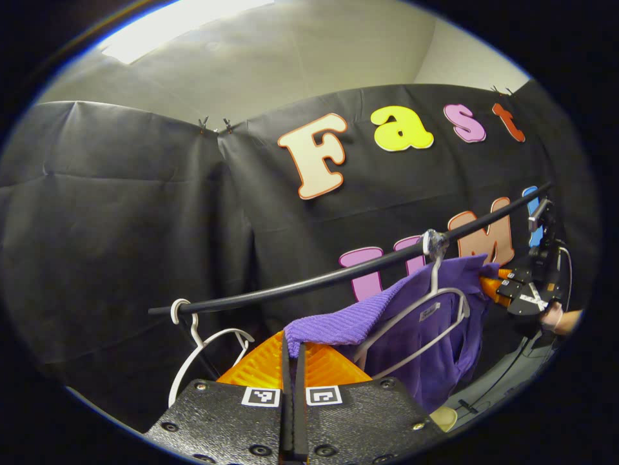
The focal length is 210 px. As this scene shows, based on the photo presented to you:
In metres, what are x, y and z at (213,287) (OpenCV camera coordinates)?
(-0.253, 0.166, 0.489)

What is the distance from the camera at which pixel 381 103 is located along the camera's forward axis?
1.973ft

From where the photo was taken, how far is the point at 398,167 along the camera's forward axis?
0.604 meters

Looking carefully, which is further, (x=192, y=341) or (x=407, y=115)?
(x=407, y=115)

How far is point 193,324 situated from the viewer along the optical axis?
0.786 ft

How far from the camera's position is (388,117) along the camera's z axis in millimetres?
598

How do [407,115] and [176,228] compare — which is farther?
[407,115]

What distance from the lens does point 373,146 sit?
2.016 feet

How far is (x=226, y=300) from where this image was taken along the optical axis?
0.733 ft

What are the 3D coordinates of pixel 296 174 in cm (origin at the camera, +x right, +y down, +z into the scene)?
(-4.2, -22.2, 66.2)

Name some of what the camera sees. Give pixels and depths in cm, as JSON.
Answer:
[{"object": "black rail", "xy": [331, 279], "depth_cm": 22.5}]

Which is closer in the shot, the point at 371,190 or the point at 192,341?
the point at 192,341

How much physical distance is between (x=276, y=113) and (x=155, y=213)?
610 millimetres

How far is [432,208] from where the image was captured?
58.7 cm

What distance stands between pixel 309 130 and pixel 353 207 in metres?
0.340

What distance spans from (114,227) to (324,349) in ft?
1.441

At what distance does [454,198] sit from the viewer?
1.867ft

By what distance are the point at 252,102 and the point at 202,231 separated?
2.251ft
